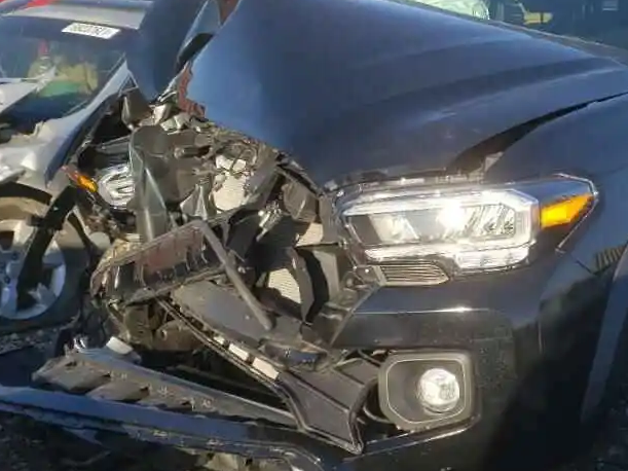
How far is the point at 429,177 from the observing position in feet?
7.40

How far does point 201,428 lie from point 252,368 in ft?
0.67

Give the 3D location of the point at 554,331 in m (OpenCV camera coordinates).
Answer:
(0.52, 0.21, 2.18)

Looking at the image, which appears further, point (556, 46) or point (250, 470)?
point (556, 46)

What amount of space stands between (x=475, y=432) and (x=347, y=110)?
84cm

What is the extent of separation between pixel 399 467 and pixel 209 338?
2.36 feet

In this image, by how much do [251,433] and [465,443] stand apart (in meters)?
0.49

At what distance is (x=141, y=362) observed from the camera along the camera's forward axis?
2941 mm

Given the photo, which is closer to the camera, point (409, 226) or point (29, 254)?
point (409, 226)

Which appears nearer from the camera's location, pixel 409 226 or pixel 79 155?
pixel 409 226

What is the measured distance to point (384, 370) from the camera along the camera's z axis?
224 centimetres

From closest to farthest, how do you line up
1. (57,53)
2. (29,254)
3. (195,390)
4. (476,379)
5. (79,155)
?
1. (476,379)
2. (195,390)
3. (79,155)
4. (29,254)
5. (57,53)

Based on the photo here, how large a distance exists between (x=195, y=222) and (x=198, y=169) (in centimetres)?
31

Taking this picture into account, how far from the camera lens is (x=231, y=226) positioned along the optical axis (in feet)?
8.78

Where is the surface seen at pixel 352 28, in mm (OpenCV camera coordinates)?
(107, -572, 2863)

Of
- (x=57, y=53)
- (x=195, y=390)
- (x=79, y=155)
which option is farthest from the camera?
(x=57, y=53)

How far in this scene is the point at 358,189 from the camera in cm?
230

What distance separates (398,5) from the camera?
312cm

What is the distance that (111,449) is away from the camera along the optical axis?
8.74ft

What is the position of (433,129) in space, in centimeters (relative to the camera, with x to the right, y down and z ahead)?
(28, -25, 236)

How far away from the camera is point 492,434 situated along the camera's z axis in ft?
7.12

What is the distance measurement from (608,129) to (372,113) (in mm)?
570

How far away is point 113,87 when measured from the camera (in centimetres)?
539
